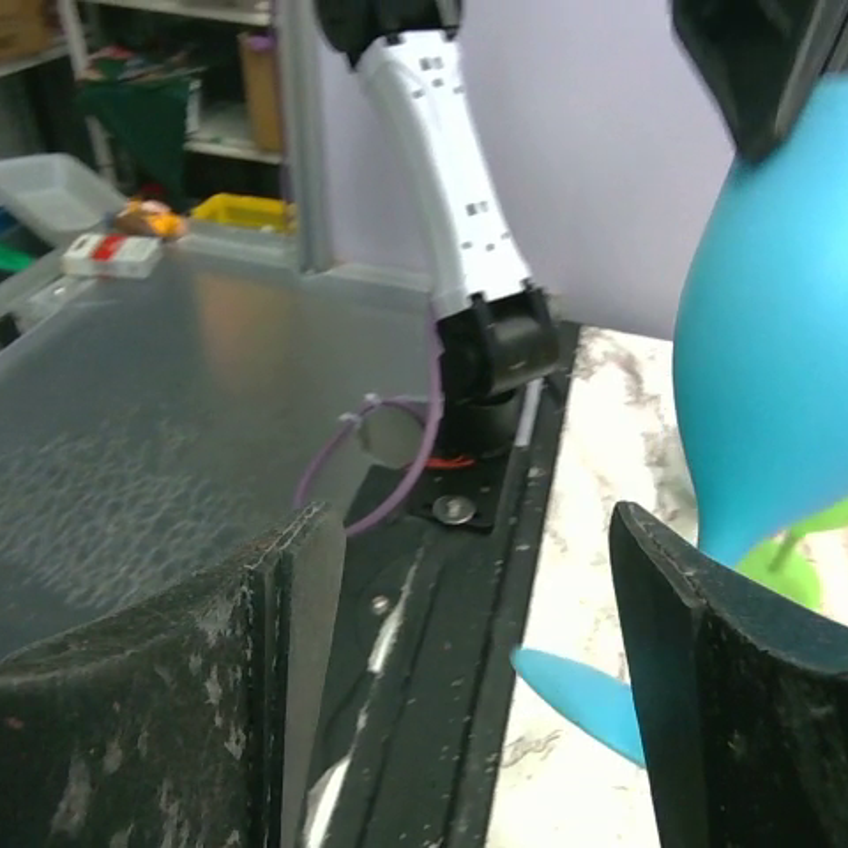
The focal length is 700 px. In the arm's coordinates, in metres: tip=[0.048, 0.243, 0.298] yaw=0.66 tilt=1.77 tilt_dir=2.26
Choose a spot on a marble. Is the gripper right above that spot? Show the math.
Marble: at (567, 790)
Where the gripper would land: below the image
Error right in the image: about 0.076 m
Error up in the image: about 0.074 m
Image right, in the arm's axes = (cos(yaw), sin(yaw)) = (cos(0.66), sin(0.66)) = (0.790, 0.613)
Image up, in the arm's axes = (-sin(yaw), cos(yaw)) = (-0.613, 0.790)
Move = error right * image right + error up * image up = 0.076 * (0.790, 0.613) + 0.074 * (-0.613, 0.790) = (0.015, 0.105) m
Goal = tip + move = (0.048, 0.243) + (0.015, 0.105) = (0.063, 0.348) m
Length of the move = sqrt(0.015^2 + 0.105^2) = 0.106 m
Lined up (within 0.02 m)? 0.106 >= 0.02, so no
